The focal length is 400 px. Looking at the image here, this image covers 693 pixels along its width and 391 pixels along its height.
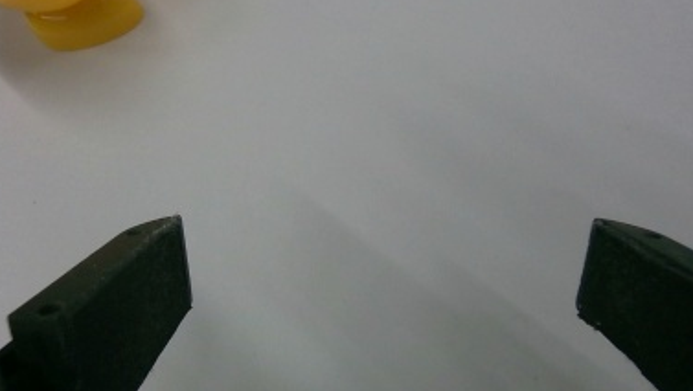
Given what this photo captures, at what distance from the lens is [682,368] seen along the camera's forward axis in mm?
68

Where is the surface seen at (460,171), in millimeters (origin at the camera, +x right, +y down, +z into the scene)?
(44, -9, 155)

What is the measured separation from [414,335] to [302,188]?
0.220ft

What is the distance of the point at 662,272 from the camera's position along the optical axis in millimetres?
70

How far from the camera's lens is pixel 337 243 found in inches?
5.64

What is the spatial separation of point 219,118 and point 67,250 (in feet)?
0.252

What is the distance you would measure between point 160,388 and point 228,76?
0.424 feet

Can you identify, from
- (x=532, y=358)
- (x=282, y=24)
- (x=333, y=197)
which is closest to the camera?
(x=532, y=358)

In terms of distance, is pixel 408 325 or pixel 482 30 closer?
pixel 408 325

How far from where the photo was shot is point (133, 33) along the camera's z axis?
0.649ft

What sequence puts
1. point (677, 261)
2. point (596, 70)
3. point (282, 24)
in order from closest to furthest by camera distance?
point (677, 261) → point (596, 70) → point (282, 24)

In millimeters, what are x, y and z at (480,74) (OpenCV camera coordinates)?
(59, -53, 177)

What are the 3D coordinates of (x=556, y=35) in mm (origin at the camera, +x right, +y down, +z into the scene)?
(97, -74, 186)

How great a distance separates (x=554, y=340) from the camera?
0.412ft

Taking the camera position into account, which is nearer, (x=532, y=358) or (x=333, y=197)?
(x=532, y=358)

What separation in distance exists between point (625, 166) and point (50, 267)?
218mm

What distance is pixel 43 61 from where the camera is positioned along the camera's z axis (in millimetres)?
191

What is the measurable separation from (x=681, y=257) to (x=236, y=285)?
120 mm

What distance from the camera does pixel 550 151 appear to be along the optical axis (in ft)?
0.517

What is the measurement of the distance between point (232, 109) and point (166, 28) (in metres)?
0.066

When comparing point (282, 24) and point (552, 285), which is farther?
point (282, 24)

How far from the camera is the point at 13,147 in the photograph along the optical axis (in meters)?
0.169

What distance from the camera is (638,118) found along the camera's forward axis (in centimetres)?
16.3
